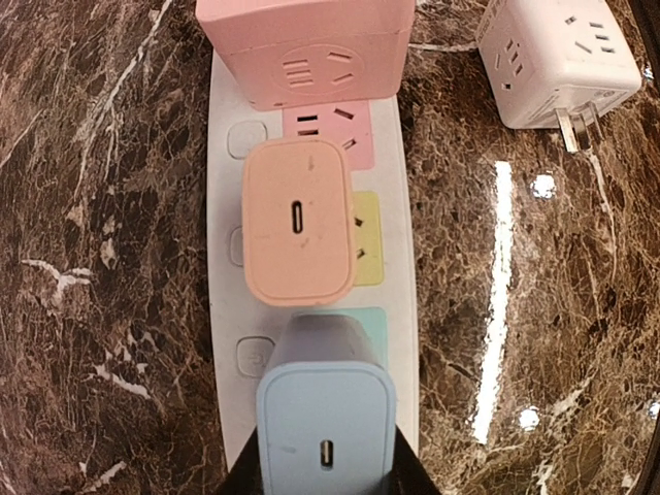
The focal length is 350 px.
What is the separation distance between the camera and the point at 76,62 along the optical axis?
0.183m

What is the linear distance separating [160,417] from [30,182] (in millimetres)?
175

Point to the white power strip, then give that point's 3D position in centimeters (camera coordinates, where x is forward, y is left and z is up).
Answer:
[222, 206], at (13.1, 3.8, 1.6)

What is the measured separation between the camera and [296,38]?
0.282 ft

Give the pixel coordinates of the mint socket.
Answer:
(373, 325)

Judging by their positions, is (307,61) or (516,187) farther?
(516,187)

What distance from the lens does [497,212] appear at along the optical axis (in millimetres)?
149

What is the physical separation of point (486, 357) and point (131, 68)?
0.828 ft

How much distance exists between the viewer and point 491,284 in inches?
5.81

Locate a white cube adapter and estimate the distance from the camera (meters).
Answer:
[563,57], 0.096 meters

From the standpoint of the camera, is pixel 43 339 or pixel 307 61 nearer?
pixel 307 61

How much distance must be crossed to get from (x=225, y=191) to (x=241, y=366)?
0.067 meters

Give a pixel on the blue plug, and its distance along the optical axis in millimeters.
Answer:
(325, 423), 63 millimeters

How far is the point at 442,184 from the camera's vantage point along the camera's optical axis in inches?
6.03

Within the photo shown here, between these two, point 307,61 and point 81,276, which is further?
point 81,276

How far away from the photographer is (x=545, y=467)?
0.136 meters

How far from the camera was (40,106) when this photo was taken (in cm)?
18.4

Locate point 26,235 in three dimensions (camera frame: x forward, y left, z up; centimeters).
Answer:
(17.7, 19.4, 0.9)

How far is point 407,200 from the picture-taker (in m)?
0.127

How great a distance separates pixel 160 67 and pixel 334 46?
13.7 centimetres

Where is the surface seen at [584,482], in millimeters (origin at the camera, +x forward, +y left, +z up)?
(132, -150, -133)
